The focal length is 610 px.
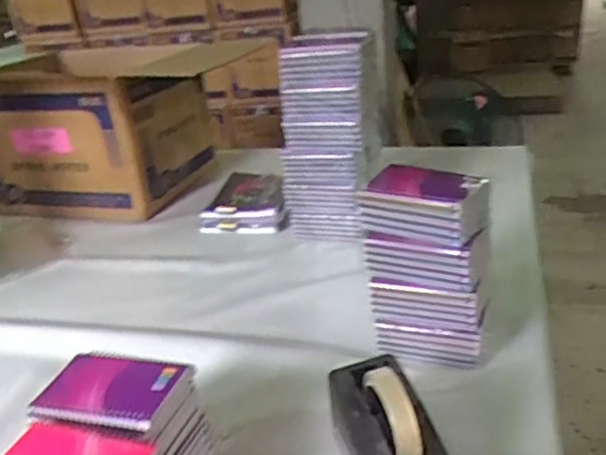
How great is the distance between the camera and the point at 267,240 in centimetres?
108.3

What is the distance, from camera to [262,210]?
1.149m

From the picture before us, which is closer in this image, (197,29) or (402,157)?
(402,157)

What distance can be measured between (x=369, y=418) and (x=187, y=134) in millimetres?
852

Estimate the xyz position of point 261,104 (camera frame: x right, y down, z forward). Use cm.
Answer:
(-13.9, -41.5, 205.4)

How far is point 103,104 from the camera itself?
1.096 meters

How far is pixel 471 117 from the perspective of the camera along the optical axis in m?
2.170

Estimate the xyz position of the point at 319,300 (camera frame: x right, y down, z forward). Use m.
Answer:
(0.024, 0.109, 0.900)

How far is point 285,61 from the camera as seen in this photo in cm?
94.4

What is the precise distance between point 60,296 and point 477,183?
0.718m

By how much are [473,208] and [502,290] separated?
249 millimetres

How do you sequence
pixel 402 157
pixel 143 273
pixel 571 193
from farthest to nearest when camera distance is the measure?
1. pixel 571 193
2. pixel 402 157
3. pixel 143 273

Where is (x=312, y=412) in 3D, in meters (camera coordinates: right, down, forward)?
(0.012, 0.211, 0.695)

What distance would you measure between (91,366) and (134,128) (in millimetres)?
617

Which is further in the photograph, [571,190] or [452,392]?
[571,190]

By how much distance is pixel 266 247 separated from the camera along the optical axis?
1055 millimetres

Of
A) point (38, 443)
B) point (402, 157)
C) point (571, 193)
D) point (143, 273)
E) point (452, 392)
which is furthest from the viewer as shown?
point (571, 193)

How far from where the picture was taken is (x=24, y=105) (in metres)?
1.162

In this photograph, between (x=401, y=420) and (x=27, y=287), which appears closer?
(x=401, y=420)

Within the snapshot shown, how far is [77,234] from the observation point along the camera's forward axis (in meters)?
1.152

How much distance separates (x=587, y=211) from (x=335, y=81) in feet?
6.487

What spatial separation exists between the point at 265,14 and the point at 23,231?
1048 mm

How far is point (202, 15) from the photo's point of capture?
2.099 m
